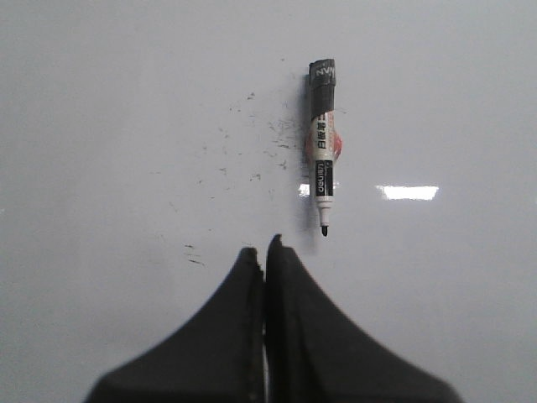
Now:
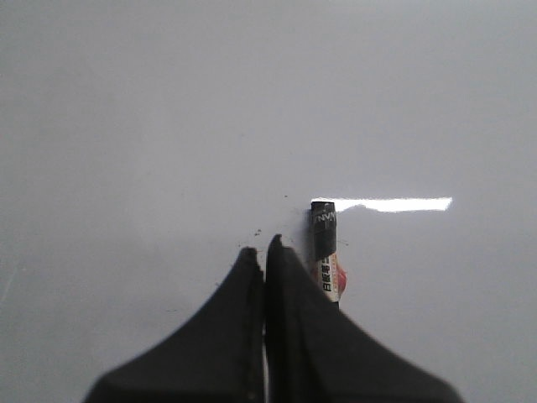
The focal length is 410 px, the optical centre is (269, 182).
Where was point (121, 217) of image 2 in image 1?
[105, 74]
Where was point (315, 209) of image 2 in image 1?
[313, 66]
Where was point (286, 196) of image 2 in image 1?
[283, 59]
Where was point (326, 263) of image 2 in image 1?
[323, 120]
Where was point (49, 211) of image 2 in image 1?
[27, 64]
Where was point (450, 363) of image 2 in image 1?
[446, 235]
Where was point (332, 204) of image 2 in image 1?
[332, 61]
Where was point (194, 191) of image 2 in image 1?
[184, 50]
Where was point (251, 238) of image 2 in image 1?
[243, 101]
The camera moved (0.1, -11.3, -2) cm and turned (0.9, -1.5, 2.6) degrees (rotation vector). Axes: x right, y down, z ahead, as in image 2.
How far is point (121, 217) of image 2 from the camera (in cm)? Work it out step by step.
Match in image 1: (105, 74)
Lens distortion: small
Corrected for the turn = (105, 74) rotated by (-0.9, 1.5, -2.6) degrees = (113, 89)
Shift in y = 89 - 217 = -128 px
Pixels from centre = 89 - 182 = -93 px
Depth = (focal length * move down - pixels from centre * move ahead) / shift = (410 * (-11.3) - (-93) * (-2)) / (-128) = (-4633 - 186) / (-128) = -4819 / (-128) = 37.6 cm
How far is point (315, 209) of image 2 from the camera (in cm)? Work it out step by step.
Match in image 1: (313, 66)
Lens distortion: small
Corrected for the turn = (313, 66) rotated by (-0.9, 1.5, -2.6) degrees = (319, 70)
Shift in y = 70 - 209 = -139 px
Pixels from centre = 70 - 182 = -112 px
Depth = (focal length * move down - pixels from centre * move ahead) / shift = (410 * (-11.3) - (-112) * (-2)) / (-139) = (-4633 - 224) / (-139) = -4857 / (-139) = 34.9 cm
